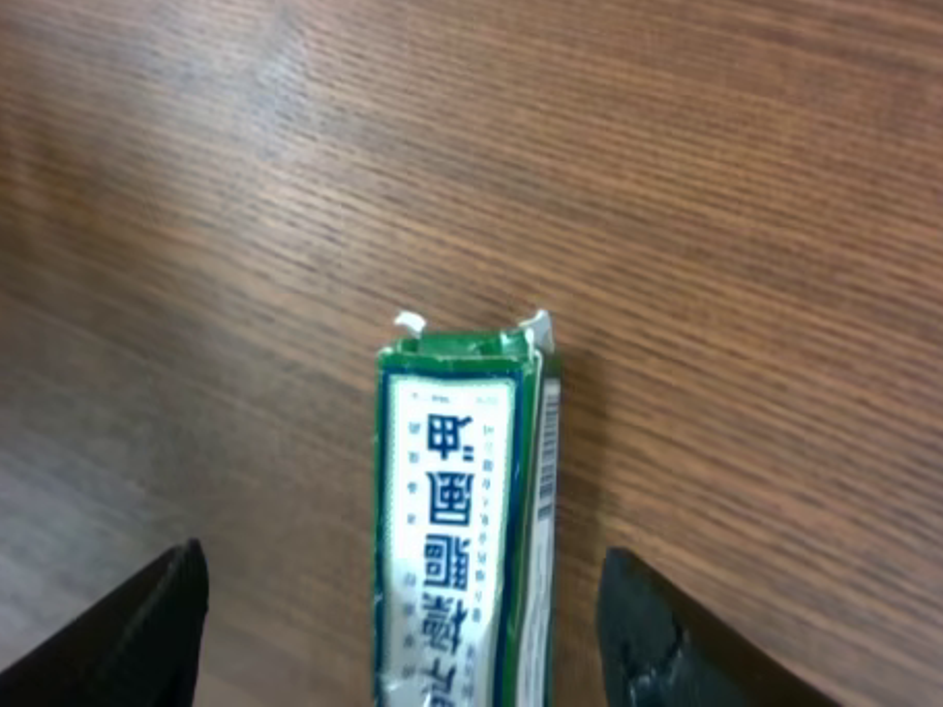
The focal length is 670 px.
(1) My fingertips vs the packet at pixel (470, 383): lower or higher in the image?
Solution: lower
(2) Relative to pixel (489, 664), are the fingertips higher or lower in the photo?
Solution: higher
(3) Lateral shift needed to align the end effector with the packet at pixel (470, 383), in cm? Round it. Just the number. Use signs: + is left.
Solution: -1
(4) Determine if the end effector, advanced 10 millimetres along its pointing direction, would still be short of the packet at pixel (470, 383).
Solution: yes
